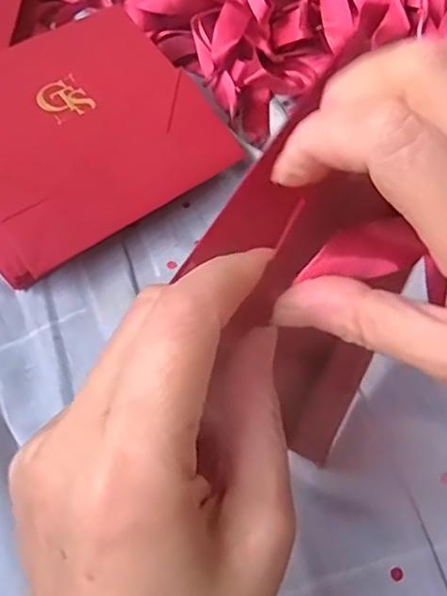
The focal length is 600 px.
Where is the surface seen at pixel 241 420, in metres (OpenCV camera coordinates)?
(0.006, 0.032, 0.171)

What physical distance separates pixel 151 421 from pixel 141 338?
0.021 metres

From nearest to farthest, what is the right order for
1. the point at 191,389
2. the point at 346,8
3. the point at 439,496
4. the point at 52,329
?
the point at 191,389
the point at 439,496
the point at 52,329
the point at 346,8

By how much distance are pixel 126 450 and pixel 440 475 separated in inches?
7.49

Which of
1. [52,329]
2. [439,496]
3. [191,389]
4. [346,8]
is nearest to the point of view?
[191,389]

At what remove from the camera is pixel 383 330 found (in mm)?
172

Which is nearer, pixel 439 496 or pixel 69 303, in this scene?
pixel 439 496

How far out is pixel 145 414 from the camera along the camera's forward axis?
14.2 cm

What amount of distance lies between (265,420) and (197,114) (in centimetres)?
24.5

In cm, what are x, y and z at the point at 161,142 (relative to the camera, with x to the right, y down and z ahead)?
(-3.7, -9.4, 36.1)

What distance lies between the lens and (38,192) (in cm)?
34.6

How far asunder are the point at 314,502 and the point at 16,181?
0.228 m

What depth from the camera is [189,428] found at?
0.145m

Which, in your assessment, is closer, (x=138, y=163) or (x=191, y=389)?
(x=191, y=389)

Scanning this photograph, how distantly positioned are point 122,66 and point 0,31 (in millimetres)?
162

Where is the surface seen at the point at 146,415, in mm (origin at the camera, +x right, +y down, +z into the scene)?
(-16, 25, 142)

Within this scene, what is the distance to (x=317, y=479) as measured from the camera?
0.934 ft

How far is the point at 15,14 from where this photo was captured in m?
0.481

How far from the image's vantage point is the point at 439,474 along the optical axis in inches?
10.99

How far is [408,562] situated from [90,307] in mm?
207

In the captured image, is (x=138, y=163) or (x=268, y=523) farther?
(x=138, y=163)

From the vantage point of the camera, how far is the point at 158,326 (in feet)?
0.494

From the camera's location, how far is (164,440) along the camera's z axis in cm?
13.9
